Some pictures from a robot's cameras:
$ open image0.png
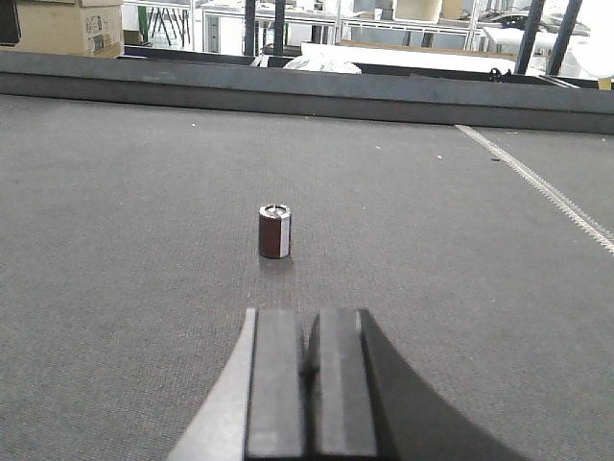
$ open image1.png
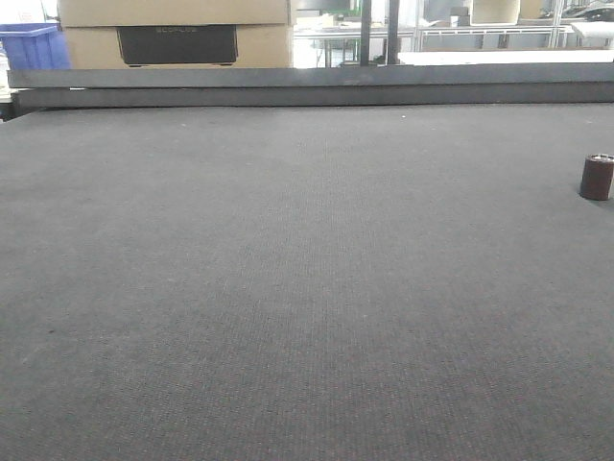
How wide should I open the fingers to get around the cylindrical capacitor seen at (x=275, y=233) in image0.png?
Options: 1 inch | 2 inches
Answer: 1 inch
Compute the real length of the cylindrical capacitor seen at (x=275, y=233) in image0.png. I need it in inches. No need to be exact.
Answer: 2 inches
